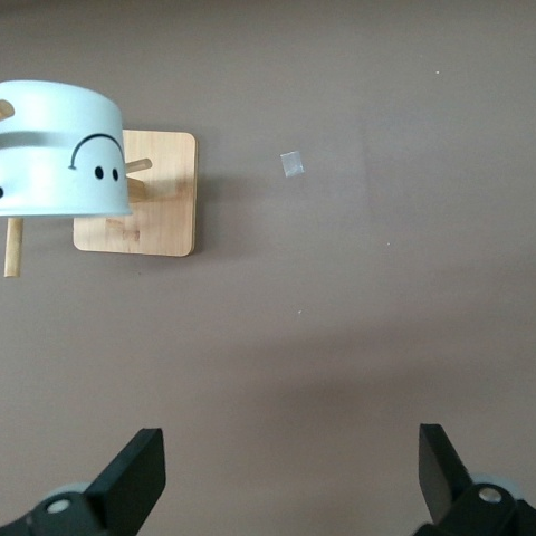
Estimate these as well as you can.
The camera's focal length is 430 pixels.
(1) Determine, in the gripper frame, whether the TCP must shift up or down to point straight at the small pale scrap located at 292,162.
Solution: In gripper coordinates, the vertical direction toward the small pale scrap located at 292,162 is up.
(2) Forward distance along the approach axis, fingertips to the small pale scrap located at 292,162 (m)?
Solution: Moving straight along its axis, the tool tip reaches the level of the small pale scrap located at 292,162 after 0.411 m.
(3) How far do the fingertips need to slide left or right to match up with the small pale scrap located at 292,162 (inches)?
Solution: Measured left/right from the fingertips, the small pale scrap located at 292,162 sits 1.1 in left.
